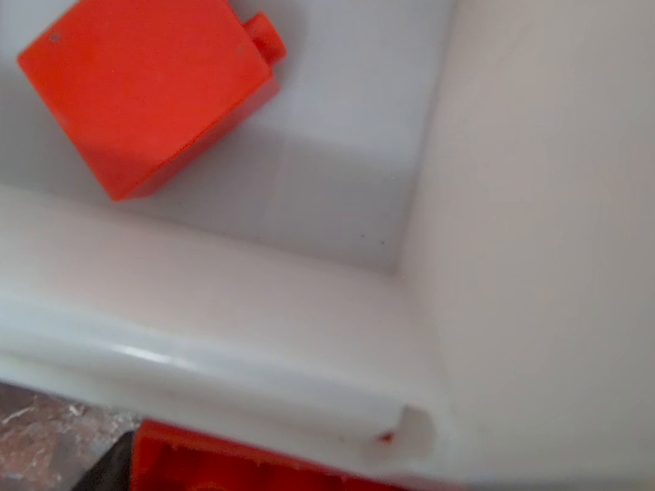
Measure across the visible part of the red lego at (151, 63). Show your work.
Actual span ≈ 3.8 cm
Endpoints: (65, 132), (227, 3)
Span in the image = √((227 − 65)² + (132 − 3)²) = 207 px
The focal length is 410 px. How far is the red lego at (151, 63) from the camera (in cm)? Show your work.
Distance from the camera = focal length × actual span / span in the image = 410 × 3.8 / 207 = 7.5 cm
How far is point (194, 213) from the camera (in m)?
0.09
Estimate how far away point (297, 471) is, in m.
0.08
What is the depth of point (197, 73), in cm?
7.5
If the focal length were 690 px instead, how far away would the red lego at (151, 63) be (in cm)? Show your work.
Distance from the camera = focal length × actual span / span in the image = 690 × 3.8 / 207 = 12.7 cm
